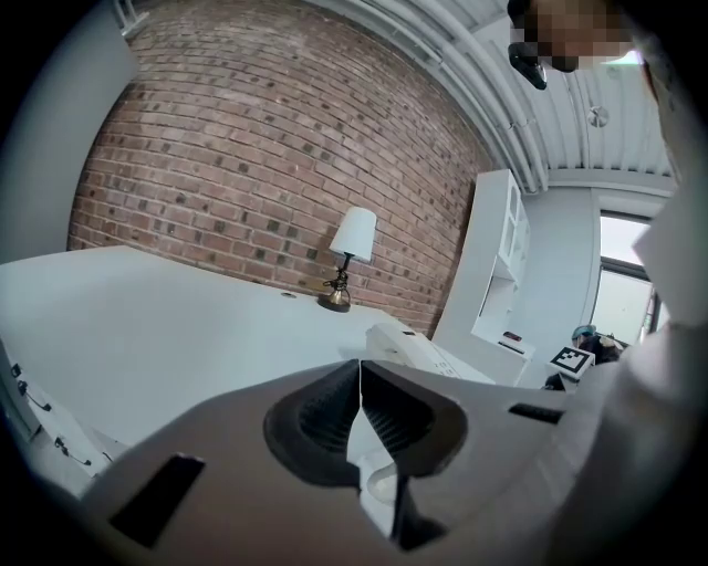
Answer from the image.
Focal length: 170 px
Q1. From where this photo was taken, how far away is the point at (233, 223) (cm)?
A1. 50.5 cm

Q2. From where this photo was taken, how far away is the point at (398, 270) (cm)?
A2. 88.9 cm

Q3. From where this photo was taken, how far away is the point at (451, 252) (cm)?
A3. 108.3 cm

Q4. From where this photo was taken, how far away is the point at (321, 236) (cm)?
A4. 66.3 cm

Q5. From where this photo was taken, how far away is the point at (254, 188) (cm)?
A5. 50.8 cm

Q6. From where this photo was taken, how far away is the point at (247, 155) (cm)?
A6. 46.0 cm

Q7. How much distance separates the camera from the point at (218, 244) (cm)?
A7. 49.5 cm

